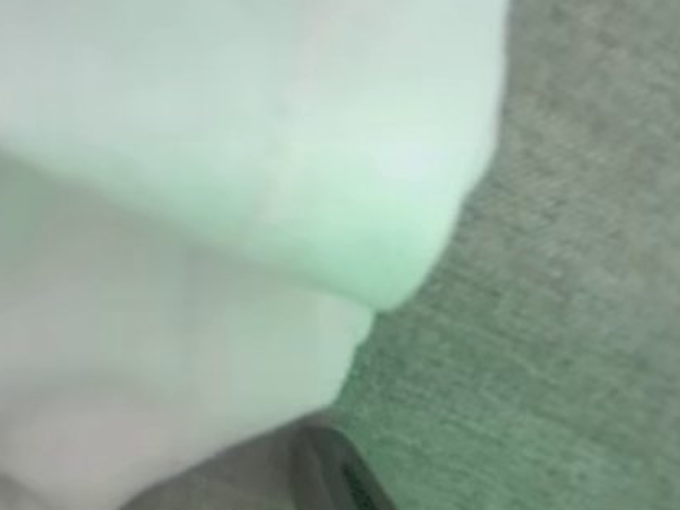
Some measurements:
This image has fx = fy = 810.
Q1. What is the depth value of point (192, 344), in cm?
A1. 8.0cm

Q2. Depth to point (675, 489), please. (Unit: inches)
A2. 4.4in

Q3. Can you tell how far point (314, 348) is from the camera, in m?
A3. 0.084m

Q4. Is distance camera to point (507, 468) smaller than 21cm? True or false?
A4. true

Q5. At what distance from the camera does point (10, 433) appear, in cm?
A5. 8.2cm

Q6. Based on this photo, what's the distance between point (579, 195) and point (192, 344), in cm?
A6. 5.0cm

